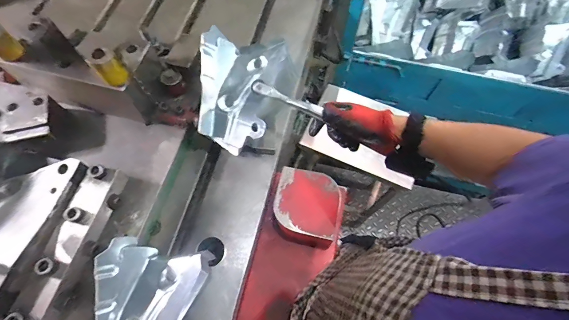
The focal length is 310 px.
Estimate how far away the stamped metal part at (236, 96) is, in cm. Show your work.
Edge pixels: (233, 43), (233, 155)
Physical size ~ 21.2 cm
Apparent size = 155 - 43 = 112 px
Depth = focal length * physical size / apparent size = 310 * 21.2 / 112 = 58.7 cm
